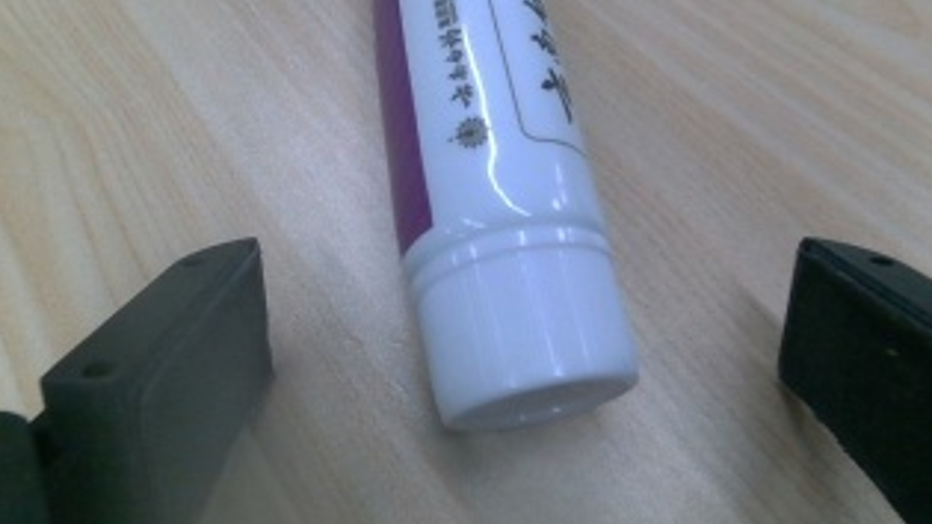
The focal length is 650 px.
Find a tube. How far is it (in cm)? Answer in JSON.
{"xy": [525, 333], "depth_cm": 7.8}
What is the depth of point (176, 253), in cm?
11.4
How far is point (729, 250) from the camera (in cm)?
11.4
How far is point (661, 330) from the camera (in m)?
0.11
